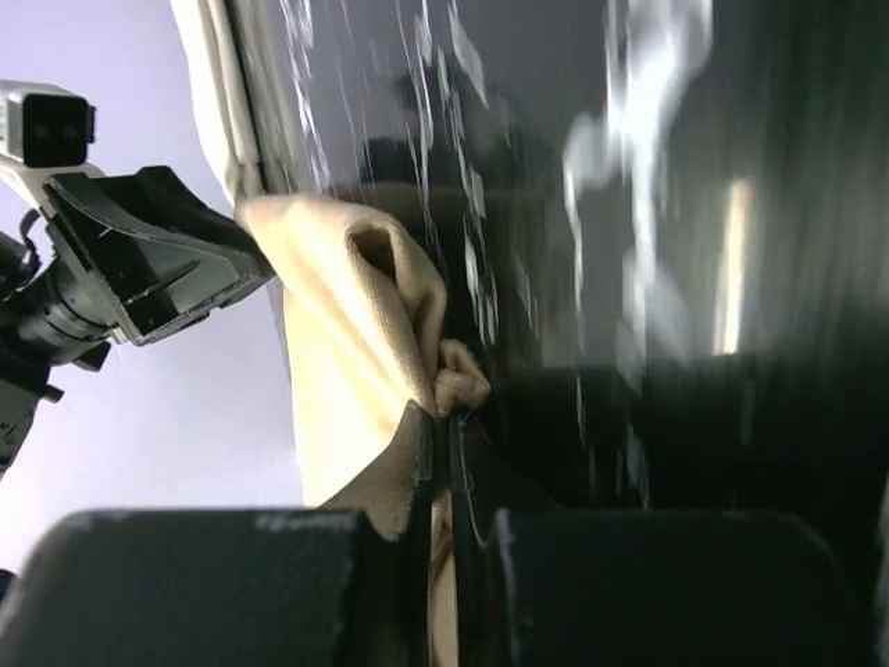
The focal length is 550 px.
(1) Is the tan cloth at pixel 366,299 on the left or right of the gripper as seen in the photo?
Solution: Left, no doubt.
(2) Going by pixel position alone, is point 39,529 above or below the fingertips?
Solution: In the photo, point 39,529 is below the fingertips.
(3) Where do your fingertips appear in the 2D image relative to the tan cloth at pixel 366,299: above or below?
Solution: The fingertips appear below the tan cloth at pixel 366,299 in the 2D image.
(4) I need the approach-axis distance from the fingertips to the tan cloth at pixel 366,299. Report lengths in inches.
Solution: 0.6in along the approach axis.
